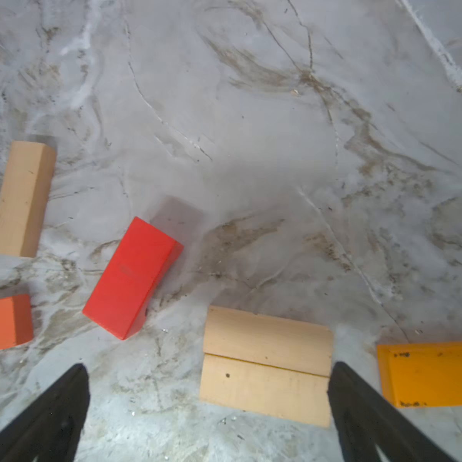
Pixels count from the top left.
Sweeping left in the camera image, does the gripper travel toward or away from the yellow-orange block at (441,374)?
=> away from
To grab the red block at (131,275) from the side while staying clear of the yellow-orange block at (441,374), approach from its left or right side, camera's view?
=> left
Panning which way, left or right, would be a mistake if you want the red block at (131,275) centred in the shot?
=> right
